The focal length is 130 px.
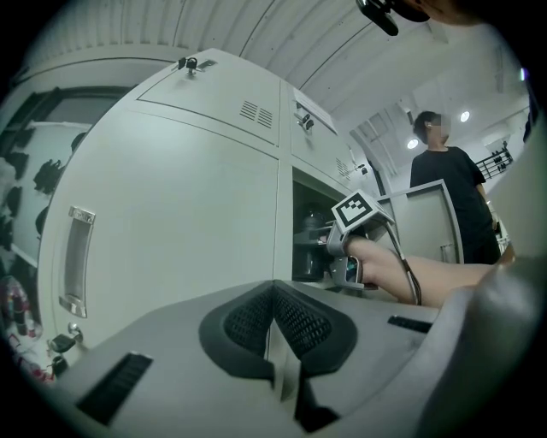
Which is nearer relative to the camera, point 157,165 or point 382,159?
point 157,165

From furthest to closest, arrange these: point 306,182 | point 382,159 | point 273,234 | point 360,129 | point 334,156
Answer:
point 382,159
point 360,129
point 334,156
point 306,182
point 273,234

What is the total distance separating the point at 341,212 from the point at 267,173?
0.144m

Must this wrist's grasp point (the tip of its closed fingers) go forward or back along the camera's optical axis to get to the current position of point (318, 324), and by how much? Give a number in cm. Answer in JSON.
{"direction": "back", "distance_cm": 5.1}

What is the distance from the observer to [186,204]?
4.78 inches

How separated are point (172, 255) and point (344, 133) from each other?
77.0 centimetres

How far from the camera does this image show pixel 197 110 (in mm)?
151

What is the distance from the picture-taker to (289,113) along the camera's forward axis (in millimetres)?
287

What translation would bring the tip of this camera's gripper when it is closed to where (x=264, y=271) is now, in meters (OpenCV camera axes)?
(-0.019, 0.011, 0.040)

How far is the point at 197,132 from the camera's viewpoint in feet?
0.474

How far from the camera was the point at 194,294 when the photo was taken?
0.341ft

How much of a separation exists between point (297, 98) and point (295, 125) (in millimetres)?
193

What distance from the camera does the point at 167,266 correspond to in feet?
0.321

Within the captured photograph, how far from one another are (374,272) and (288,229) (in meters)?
0.162

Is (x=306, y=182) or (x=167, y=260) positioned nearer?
(x=167, y=260)

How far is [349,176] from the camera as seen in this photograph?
382 mm

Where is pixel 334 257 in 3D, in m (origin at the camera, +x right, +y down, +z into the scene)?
(0.109, 0.072, 0.215)

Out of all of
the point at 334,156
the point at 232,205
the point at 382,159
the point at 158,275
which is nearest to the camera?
the point at 158,275

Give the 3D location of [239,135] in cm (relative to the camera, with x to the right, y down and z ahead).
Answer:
(-5.4, -13.1, 18.1)

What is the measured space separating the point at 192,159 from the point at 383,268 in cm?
31.7

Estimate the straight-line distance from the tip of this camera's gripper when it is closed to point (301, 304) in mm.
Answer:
38

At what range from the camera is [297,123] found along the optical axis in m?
0.292

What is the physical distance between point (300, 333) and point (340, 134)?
2.196 feet

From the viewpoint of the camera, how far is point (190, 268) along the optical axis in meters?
0.109

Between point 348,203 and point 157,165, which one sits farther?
point 348,203

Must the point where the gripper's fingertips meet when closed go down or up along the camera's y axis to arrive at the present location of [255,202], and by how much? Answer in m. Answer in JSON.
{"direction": "up", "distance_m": 0.074}

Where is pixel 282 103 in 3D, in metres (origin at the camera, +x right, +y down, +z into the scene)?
(0.023, -0.315, 0.286)
